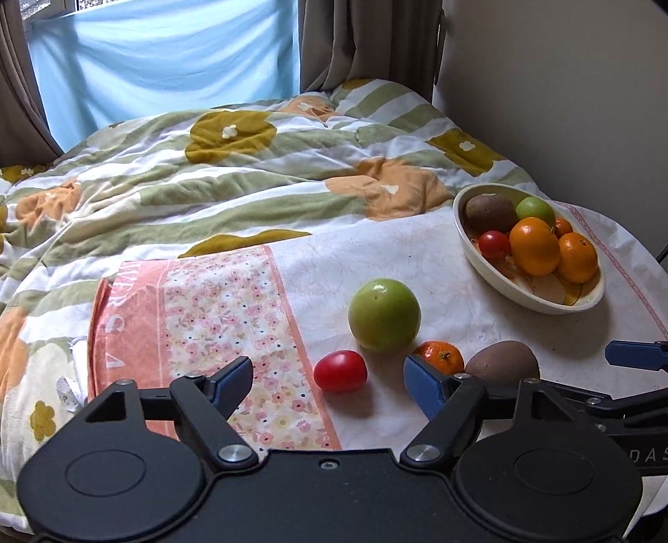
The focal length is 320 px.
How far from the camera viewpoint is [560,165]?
0.813 metres

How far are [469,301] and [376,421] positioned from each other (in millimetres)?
142

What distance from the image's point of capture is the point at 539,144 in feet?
2.842

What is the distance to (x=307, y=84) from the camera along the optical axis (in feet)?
3.775

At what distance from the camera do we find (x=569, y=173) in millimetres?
787

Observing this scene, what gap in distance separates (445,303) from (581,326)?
165 mm

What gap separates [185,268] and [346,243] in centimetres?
16.3

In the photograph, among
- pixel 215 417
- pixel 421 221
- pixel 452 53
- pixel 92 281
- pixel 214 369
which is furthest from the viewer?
pixel 452 53

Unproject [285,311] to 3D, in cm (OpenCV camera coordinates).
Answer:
(-4.0, 3.2, 25.8)

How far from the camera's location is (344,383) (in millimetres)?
203

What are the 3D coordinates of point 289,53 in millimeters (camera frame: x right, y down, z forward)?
(-191, -969, 1164)

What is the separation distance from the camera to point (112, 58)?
2.768 ft

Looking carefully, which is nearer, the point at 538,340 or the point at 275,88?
the point at 538,340

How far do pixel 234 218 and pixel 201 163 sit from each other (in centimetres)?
26.4

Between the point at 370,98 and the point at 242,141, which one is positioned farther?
the point at 370,98

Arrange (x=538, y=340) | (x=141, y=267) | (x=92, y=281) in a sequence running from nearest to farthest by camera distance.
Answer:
(x=538, y=340)
(x=141, y=267)
(x=92, y=281)

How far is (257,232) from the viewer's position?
1.934 feet

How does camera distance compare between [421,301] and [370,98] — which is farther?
[370,98]

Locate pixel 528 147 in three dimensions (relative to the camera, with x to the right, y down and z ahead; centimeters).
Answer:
(68.8, -45.1, 92.0)

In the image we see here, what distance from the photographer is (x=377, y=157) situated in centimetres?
77.7

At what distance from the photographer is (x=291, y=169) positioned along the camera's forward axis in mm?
730

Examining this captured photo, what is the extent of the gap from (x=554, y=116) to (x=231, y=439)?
116.4cm

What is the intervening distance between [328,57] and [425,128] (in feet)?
1.582
